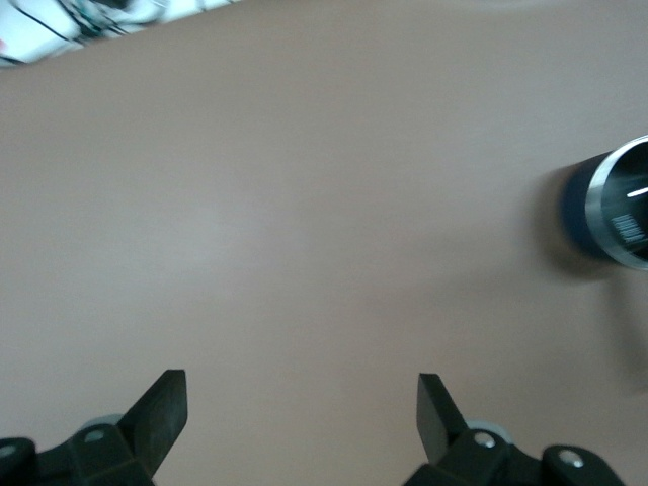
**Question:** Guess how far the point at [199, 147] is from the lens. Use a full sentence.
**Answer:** From the lens, the point at [199, 147] is about 0.594 m away.

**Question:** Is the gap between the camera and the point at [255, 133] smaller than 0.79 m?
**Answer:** yes

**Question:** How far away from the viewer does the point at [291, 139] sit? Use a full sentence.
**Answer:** Looking through the camera, the point at [291, 139] is about 0.591 m away.

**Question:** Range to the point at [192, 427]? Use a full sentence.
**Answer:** The distance between the lens and the point at [192, 427] is 0.600 m.

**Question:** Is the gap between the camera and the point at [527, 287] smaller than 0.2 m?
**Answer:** no

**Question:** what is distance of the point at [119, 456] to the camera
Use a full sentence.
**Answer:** The point at [119, 456] lies at roughly 0.101 m from the camera.

